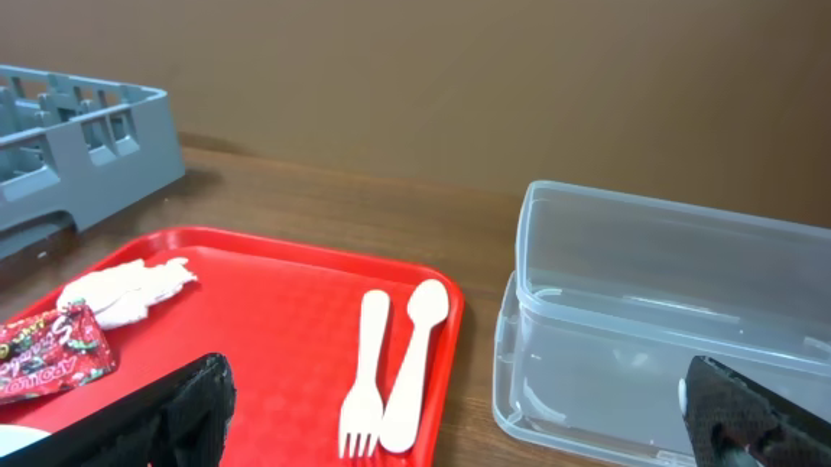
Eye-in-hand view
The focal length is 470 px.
Prompt: For a grab at the centre of this view, which way would the grab be too far relative to the white napkin located at (123, 288), left or right?
Response: Right.

Prompt: To tap the red snack wrapper on the edge nearest to the gripper, which edge should the gripper aim for, right or left as seen by the camera?
Response: Right.

